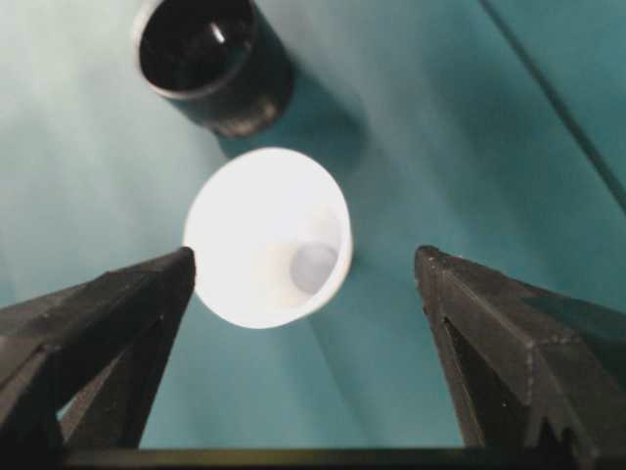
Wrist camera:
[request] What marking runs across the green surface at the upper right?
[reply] A dark straight line
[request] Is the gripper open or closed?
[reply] Open
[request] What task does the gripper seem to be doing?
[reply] It seems to be lining up to pick up the round white object.
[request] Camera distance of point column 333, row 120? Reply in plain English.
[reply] The camera is 355 mm from point column 333, row 120.
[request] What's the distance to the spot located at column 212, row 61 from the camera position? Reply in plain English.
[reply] I'd estimate 373 mm.
